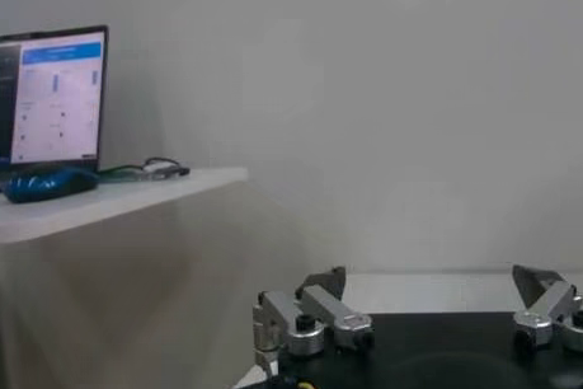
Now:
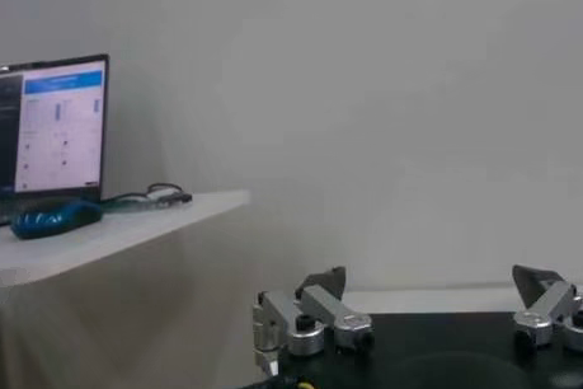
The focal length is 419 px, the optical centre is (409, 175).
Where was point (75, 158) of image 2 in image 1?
[72, 130]
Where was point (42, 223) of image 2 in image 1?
[35, 187]
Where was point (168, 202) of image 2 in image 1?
[164, 174]
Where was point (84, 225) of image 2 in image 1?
[78, 192]
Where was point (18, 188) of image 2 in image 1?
[14, 159]
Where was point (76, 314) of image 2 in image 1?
[72, 290]
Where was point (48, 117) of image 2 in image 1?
[46, 88]
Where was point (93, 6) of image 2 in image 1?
out of view
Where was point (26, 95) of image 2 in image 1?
[23, 66]
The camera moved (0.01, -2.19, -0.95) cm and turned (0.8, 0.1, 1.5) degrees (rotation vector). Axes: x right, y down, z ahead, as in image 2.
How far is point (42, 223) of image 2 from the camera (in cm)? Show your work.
Match in image 1: (35, 187)
Lens distortion: small
With the camera's turn undone = (35, 187) rotated by (-0.8, -0.1, -1.5) degrees = (34, 203)
Shift in y = 203 − 223 = -20 px
Pixels from centre = 203 − 175 = 28 px
Depth = (focal length × move down − pixels from centre × move ahead) / shift = (419 × (-2.19) − 28 × (-0.95)) / (-20) = (-917.61 − (-26.6)) / (-20) = -891.01 / (-20) = 44.6 cm
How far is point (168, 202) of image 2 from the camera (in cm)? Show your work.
Match in image 1: (164, 174)
Lens distortion: small
With the camera's turn undone = (164, 174) rotated by (-0.8, -0.1, -1.5) degrees = (163, 186)
Shift in y = 186 − 202 = -16 px
Pixels from centre = 186 − 175 = 11 px
Depth = (focal length × move down − pixels from centre × move ahead) / shift = (419 × (-2.19) − 11 × (-0.95)) / (-16) = (-917.61 − (-10.45)) / (-16) = -907.16 / (-16) = 56.7 cm
